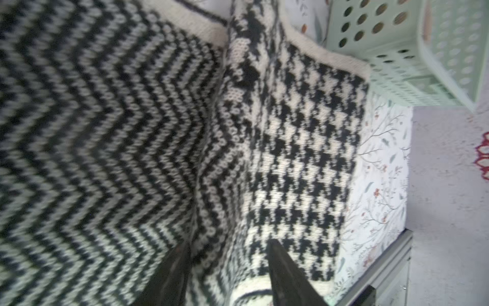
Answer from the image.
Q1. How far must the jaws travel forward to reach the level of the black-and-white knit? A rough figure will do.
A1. 42 millimetres

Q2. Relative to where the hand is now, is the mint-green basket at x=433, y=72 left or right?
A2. right

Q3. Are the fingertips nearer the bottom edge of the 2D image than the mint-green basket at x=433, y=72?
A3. yes

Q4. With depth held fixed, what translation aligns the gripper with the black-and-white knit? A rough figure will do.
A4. 48 millimetres left, 41 millimetres up

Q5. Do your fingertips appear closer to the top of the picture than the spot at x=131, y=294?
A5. yes

